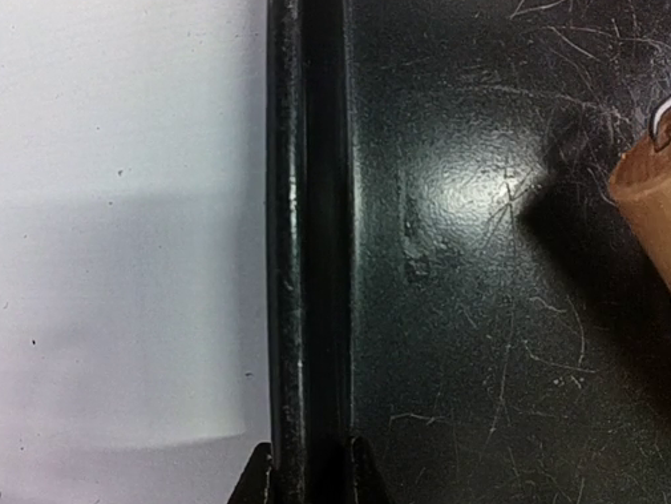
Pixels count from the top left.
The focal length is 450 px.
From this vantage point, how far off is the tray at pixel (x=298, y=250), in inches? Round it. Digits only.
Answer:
3
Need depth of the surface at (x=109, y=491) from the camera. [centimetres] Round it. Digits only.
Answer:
10
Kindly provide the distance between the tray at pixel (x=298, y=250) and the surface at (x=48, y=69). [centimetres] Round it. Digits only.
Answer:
9
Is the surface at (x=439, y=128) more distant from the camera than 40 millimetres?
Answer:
yes
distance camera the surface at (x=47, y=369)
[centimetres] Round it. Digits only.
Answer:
10
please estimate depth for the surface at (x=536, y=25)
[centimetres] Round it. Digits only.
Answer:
10
